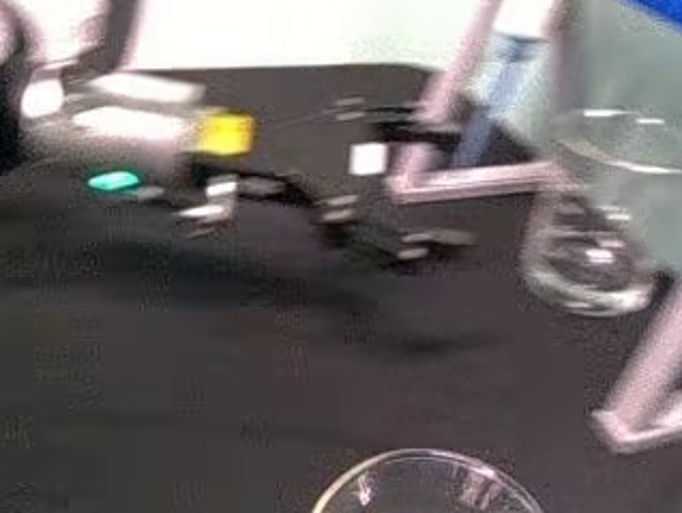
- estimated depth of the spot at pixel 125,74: 42.8 cm
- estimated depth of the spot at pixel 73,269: 54.8 cm
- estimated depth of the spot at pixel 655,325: 56.6 cm
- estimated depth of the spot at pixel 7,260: 54.6 cm
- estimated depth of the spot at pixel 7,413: 44.0 cm
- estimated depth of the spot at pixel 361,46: 113.0 cm
